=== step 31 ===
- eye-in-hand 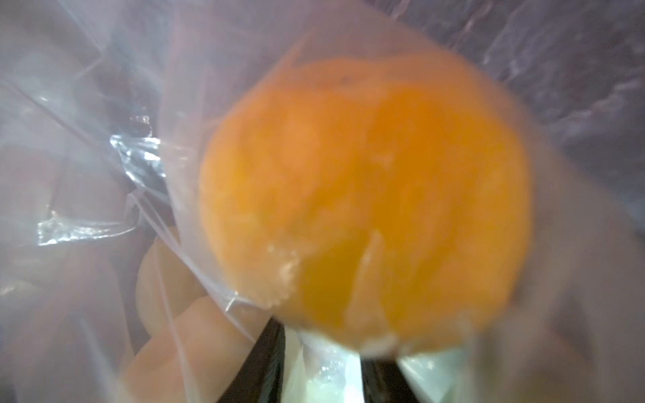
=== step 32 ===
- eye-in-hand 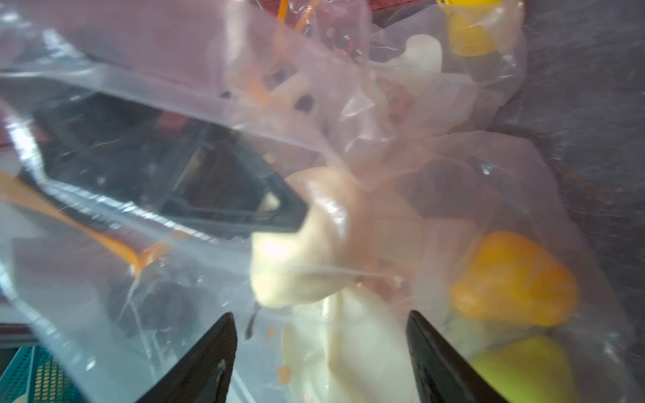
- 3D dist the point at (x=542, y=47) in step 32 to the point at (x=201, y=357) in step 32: 45.6 centimetres
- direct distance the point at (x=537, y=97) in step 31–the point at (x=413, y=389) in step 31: 8.6 centimetres
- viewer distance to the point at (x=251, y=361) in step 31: 7.0 centimetres
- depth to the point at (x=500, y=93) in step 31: 7.0 centimetres
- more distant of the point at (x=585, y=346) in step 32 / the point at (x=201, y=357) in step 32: the point at (x=585, y=346) in step 32
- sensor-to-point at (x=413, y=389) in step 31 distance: 6.1 centimetres
